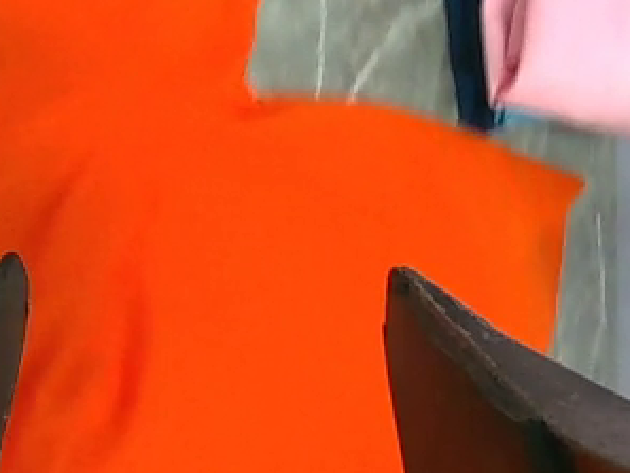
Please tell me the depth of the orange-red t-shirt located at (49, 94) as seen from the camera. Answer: Somewhere near 30.5 cm.
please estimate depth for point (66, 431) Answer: 32.6 cm from the camera.
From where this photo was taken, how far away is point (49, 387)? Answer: Approximately 31.9 cm.
